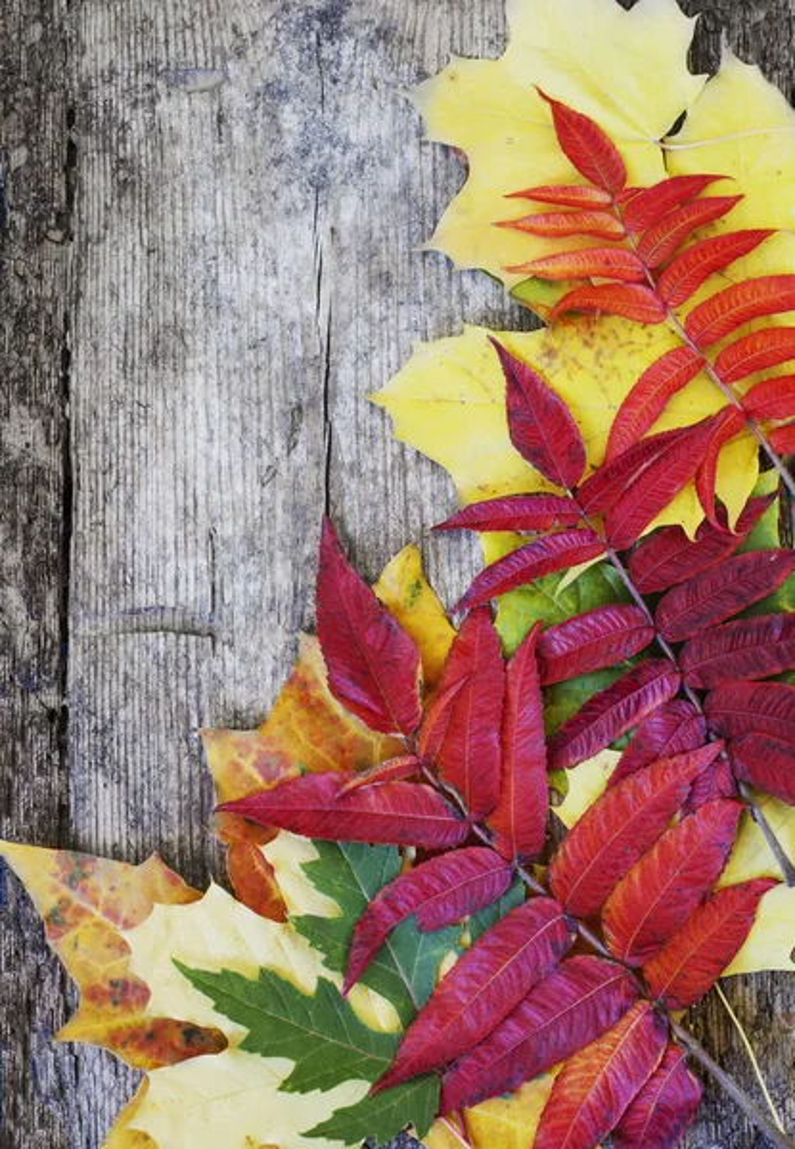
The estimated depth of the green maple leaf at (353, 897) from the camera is 60.0 cm.
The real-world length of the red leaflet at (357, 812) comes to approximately 8.2 cm.
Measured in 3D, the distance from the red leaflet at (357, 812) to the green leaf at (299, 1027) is 7.3 cm.
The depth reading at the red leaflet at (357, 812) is 59.1 cm.
